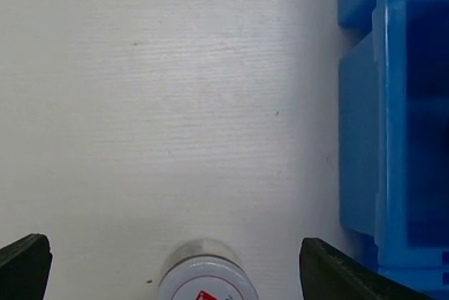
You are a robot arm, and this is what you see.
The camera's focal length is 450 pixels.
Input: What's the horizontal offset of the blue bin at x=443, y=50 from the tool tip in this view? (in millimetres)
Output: Estimate: 185 mm to the right.
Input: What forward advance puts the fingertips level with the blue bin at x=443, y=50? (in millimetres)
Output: 201 mm in the pointing direction.
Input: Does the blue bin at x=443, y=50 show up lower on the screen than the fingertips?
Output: No.
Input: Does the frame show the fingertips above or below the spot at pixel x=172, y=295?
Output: The fingertips appear above the spot at pixel x=172, y=295 in the frame.
